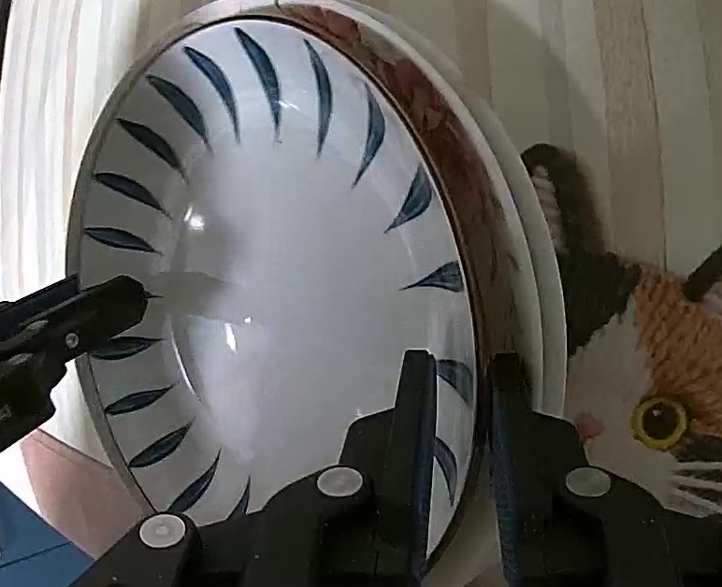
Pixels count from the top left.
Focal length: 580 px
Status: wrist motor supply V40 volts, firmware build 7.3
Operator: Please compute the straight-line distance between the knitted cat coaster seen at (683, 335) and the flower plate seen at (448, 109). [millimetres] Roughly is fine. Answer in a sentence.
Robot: Measured in 3D, the distance from the knitted cat coaster seen at (683, 335) to the flower plate seen at (448, 109) is 87 millimetres.
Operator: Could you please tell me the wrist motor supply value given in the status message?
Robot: The wrist motor supply value is V40 volts.
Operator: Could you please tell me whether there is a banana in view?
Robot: No, there isn't.
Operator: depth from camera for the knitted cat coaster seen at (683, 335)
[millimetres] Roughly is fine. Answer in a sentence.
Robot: The camera sees the knitted cat coaster seen at (683, 335) at a depth of 139 millimetres.
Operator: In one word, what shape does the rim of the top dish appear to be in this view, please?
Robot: Oval
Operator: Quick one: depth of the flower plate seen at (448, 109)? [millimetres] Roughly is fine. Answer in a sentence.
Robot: From where the picture was taken, the flower plate seen at (448, 109) is about 124 millimetres away.
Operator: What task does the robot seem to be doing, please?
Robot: Handling stacked dishes
